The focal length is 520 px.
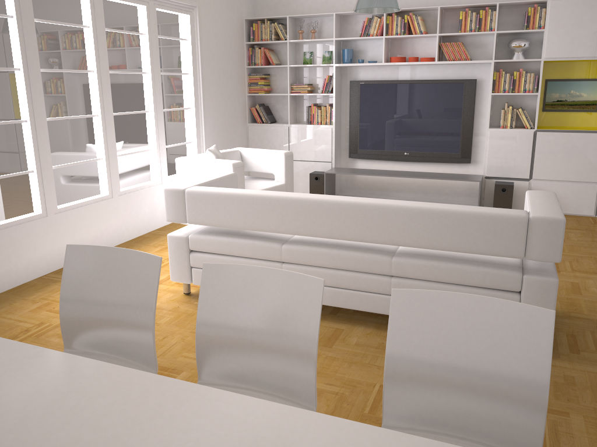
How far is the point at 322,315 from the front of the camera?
3597 mm

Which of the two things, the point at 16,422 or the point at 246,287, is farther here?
the point at 246,287

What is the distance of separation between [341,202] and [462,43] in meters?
4.07

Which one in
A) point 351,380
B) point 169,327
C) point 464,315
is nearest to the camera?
point 464,315

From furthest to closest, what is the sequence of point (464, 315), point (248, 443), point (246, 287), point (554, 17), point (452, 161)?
point (452, 161)
point (554, 17)
point (246, 287)
point (464, 315)
point (248, 443)

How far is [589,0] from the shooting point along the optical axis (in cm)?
569

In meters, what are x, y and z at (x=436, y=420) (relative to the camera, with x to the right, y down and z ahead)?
(0.44, 0.66, 1.64)

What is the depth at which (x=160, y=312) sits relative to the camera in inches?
145

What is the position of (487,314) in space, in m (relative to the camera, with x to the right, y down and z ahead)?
(0.57, 0.31, 1.57)

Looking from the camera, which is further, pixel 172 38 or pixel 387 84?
pixel 387 84

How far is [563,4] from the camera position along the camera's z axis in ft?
19.0

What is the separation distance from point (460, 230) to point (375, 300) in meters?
0.72

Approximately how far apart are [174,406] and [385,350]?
77.0 inches

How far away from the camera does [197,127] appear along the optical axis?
6.43 metres

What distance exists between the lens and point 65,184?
15.1 feet

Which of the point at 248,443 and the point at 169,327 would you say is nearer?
the point at 248,443

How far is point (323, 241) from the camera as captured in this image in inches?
138

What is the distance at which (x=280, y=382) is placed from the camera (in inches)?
72.1

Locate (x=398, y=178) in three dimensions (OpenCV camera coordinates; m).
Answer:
(1.40, -0.47, 7.25)

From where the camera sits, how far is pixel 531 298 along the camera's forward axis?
2945 millimetres

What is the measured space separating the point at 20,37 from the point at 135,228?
2.16 m

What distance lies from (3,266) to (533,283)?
3.81 meters

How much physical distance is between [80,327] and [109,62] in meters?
3.57
